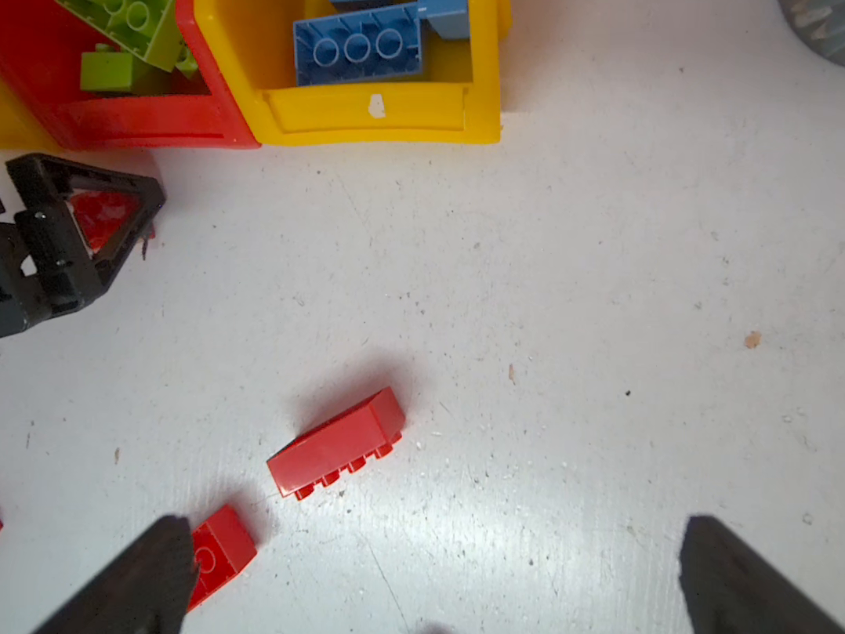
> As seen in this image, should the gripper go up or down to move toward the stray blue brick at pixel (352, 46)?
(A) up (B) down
(A)
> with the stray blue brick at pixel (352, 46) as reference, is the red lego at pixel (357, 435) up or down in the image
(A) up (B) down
(B)
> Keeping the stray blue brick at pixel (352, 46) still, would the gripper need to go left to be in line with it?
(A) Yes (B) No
(A)
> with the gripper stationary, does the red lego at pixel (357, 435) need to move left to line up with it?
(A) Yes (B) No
(B)
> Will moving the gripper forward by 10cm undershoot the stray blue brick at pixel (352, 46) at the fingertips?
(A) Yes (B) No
(A)
